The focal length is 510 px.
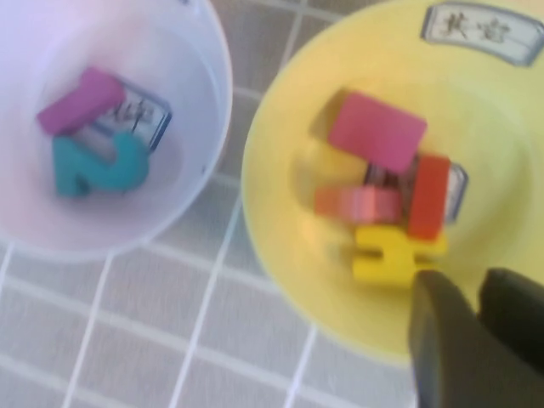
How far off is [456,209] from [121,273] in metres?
0.146

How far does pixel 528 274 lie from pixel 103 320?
0.582ft

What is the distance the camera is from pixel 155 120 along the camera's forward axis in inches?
8.88

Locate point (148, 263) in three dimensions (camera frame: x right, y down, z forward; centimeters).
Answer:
(-5.2, 2.4, 23.0)

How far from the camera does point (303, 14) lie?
0.214m

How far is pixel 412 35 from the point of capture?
0.179 metres

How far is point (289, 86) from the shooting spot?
0.580 feet

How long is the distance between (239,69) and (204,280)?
0.093 metres

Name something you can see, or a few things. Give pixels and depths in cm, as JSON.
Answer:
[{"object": "pinkish-red rectangle", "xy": [377, 131], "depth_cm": 19.7}]

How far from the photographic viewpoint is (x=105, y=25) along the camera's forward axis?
22.8 centimetres

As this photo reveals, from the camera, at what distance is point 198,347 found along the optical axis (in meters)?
0.228

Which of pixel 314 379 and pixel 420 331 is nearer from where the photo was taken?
pixel 420 331

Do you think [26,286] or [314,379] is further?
[26,286]

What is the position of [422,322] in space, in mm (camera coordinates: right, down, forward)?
(30, 21, 97)

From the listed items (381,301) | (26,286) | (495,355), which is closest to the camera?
(495,355)

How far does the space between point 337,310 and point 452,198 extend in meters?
0.067

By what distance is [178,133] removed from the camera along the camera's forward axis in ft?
0.734

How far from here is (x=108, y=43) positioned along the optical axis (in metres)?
0.228
